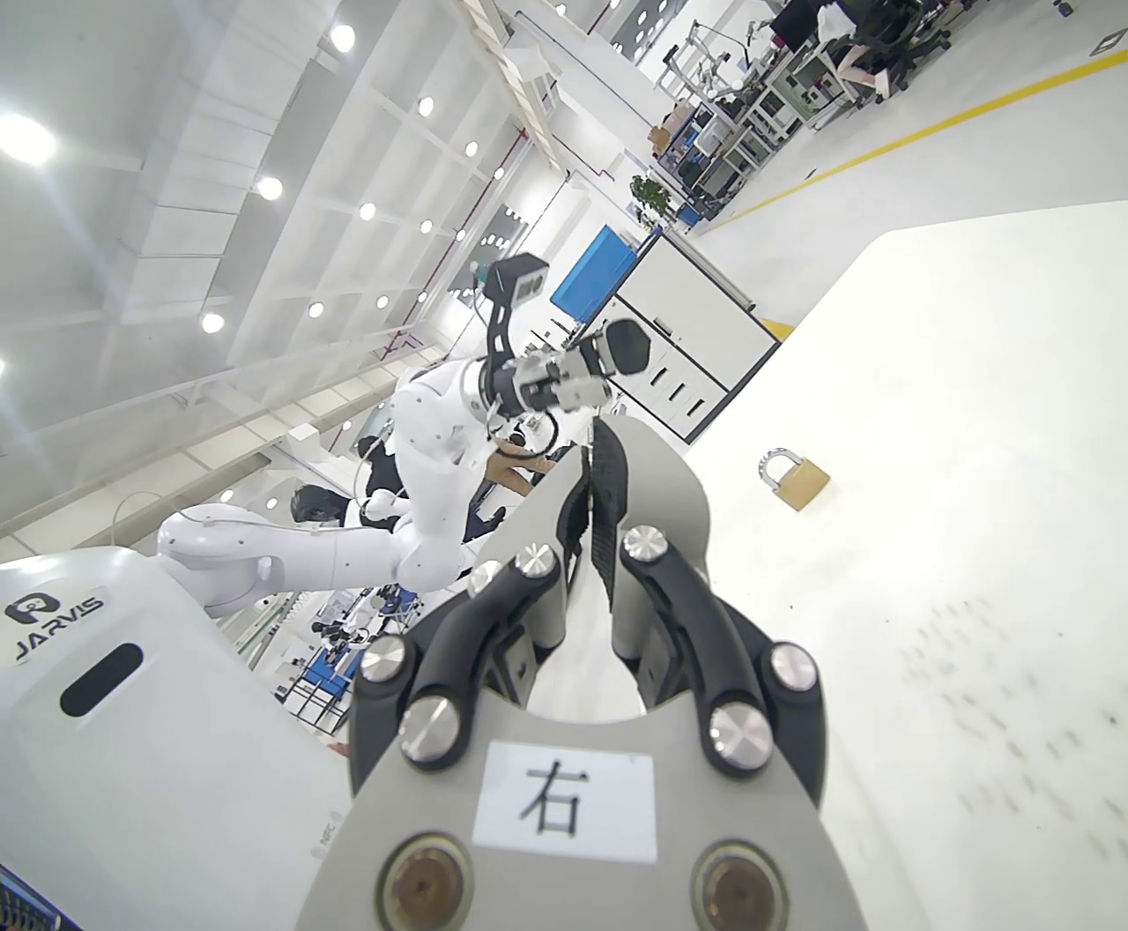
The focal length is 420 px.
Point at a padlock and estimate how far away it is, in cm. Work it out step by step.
Position in the image: (805, 480)
Endpoints: (775, 494), (804, 458)
Size in the image = √((804 − 775)² + (494 − 458)²) = 46 px
Real size ≈ 4.2 cm
Distance = focal length × real size ÷ size in the image = 420 × 4.2 ÷ 46 = 38.3 cm
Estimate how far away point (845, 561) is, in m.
0.322
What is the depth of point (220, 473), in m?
4.489
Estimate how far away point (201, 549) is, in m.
0.480
